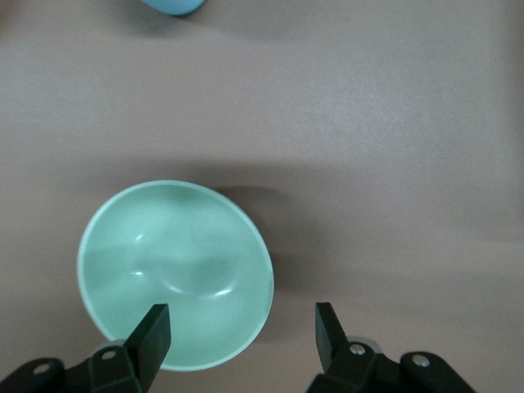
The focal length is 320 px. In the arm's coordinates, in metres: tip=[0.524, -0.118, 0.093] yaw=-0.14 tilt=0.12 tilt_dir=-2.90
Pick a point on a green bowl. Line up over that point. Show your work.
Green bowl: at (176, 270)
Going straight down, the gripper lands at: (258, 264)
Error right in the picture ≈ -0.071 m
Error up in the picture ≈ -0.016 m
Picture right, in the arm's axes = (cos(yaw), sin(yaw)) = (cos(-0.14), sin(-0.14)) = (0.990, -0.140)
Picture up, in the arm's axes = (-sin(yaw), cos(yaw)) = (0.140, 0.990)
Move = error right * picture right + error up * picture up = -0.071 * (0.990, -0.140) + (-0.016) * (0.140, 0.990) = (-0.073, -0.006) m
New position = tip + move = (0.524, -0.118) + (-0.073, -0.006) = (0.451, -0.124) m
Length of the move = sqrt((-0.073)^2 + (-0.006)^2) = 0.073 m
Lined up already (within 0.02 m)? 0.073 >= 0.02, so no
